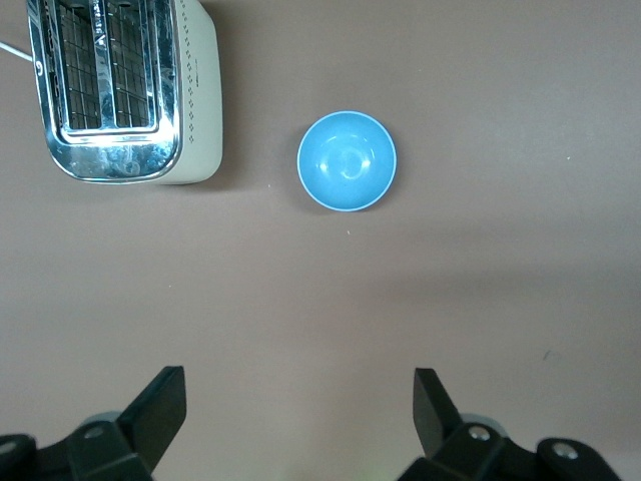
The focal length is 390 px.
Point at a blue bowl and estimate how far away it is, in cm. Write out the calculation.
Location: (346, 152)
Endpoints: (297, 161), (396, 161)
Size in the image = 396 - 297 = 99 px
Real size ≈ 13.7 cm
Distance = focal length · real size / size in the image = 390 · 13.7 / 99 = 54.0 cm
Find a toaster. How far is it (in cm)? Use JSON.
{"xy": [127, 70], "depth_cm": 44.2}
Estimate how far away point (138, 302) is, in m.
0.617
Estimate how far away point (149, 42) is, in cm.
41.0
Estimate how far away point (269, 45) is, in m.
0.560
